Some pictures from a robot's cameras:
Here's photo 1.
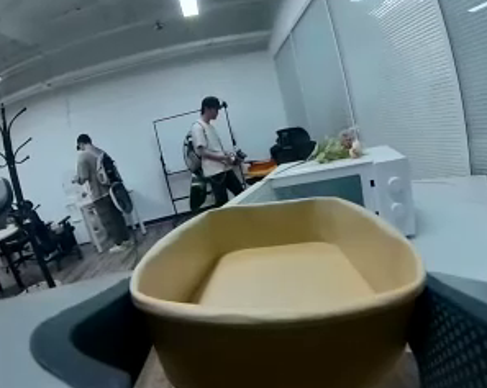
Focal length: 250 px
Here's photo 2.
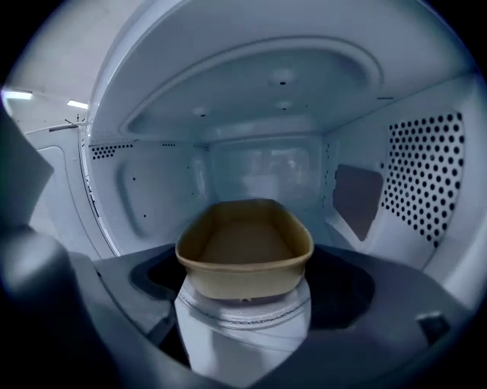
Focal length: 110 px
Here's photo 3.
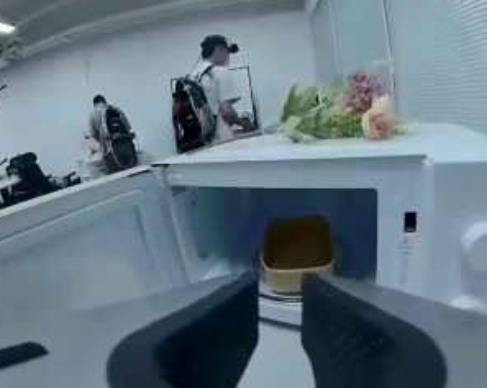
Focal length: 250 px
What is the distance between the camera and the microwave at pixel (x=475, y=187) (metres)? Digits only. 0.17
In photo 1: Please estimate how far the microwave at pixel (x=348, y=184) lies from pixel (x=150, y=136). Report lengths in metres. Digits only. 4.65
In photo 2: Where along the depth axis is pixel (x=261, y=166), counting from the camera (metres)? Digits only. 0.36
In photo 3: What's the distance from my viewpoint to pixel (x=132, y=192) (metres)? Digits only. 0.36
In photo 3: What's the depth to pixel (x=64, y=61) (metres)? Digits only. 4.26
